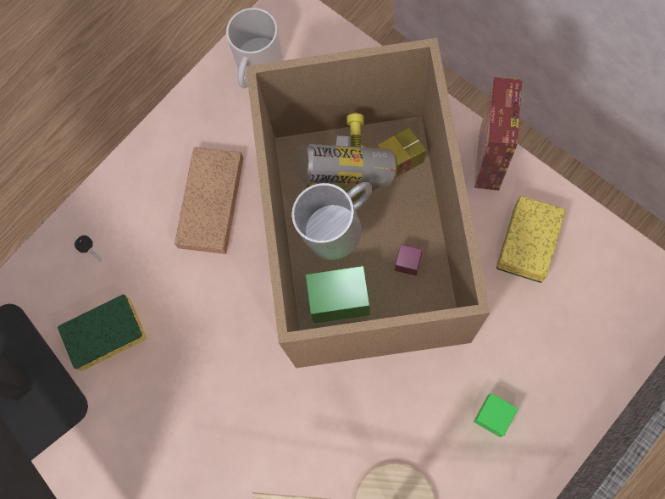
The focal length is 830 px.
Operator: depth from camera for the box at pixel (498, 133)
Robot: About 1.12 metres
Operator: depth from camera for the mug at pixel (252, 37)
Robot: About 1.37 metres
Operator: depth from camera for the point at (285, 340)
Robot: About 1.02 metres
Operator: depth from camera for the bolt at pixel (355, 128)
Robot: About 1.22 metres
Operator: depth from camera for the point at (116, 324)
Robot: About 1.23 metres
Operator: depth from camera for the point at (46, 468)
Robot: About 1.21 metres
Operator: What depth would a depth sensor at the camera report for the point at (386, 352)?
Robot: About 1.20 metres
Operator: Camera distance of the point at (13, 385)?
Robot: About 1.17 metres
